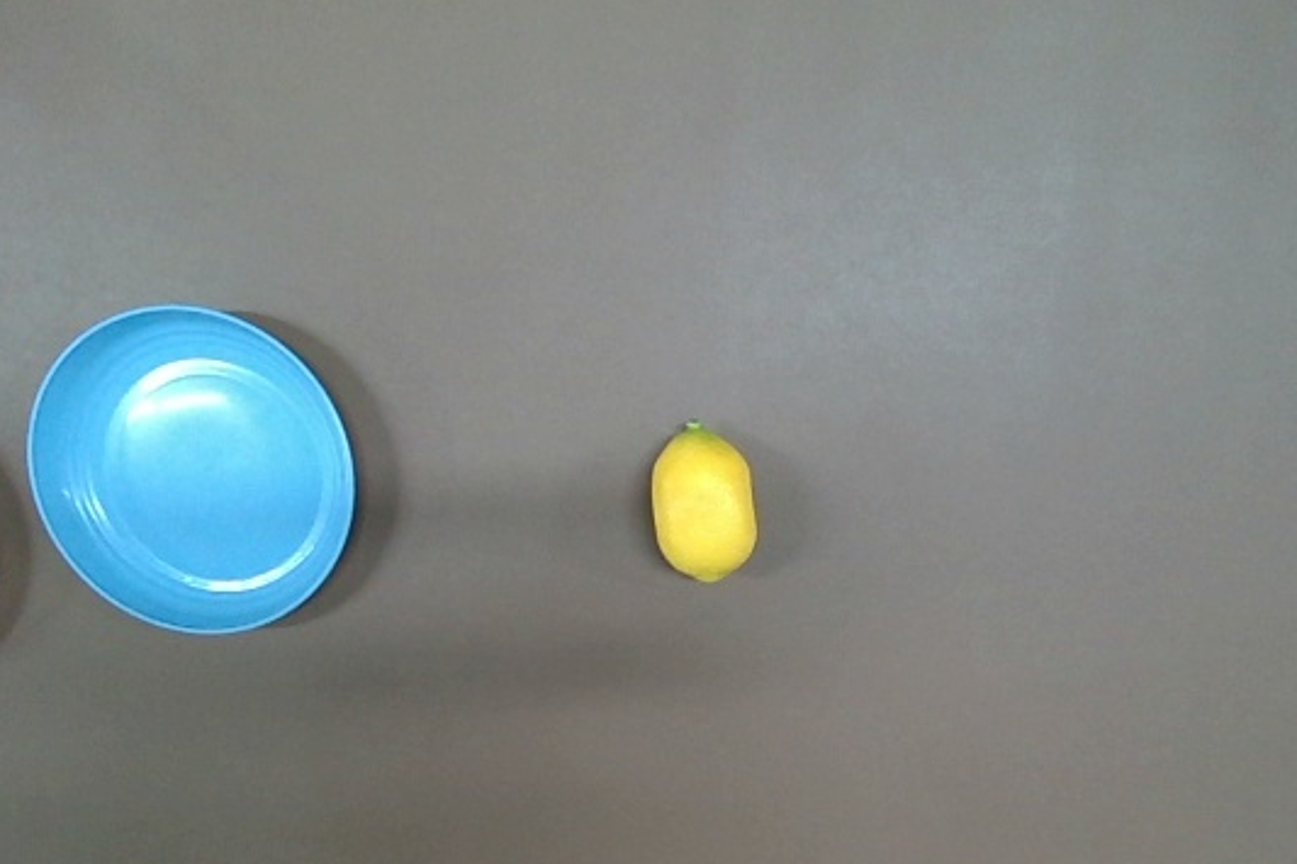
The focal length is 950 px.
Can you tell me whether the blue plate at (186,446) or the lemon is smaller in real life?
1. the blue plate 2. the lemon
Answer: 2
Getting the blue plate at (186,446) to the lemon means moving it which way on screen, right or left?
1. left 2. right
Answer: 2
